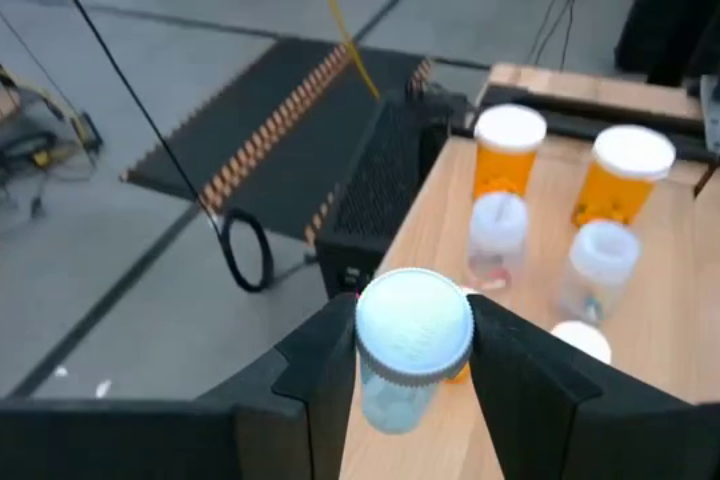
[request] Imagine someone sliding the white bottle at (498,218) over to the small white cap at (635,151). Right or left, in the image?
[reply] Right
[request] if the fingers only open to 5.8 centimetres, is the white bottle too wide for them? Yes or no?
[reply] No
